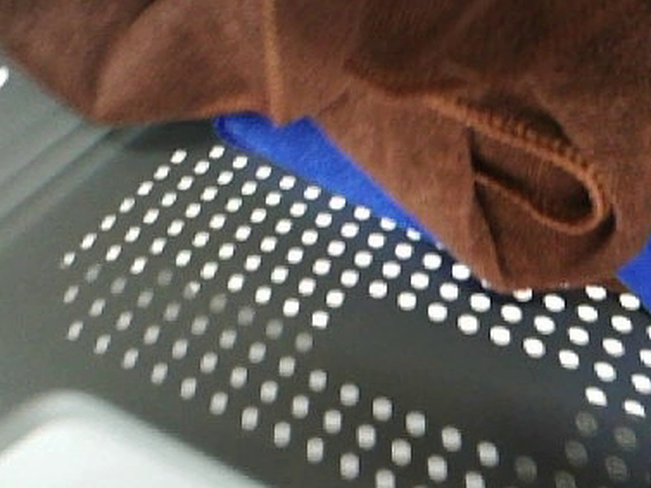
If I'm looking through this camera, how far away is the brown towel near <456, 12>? 17.6 cm
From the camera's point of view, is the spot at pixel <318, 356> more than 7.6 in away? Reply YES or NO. YES
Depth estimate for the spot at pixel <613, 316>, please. 26.5 cm
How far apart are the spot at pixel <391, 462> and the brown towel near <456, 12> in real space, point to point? 11.9 cm
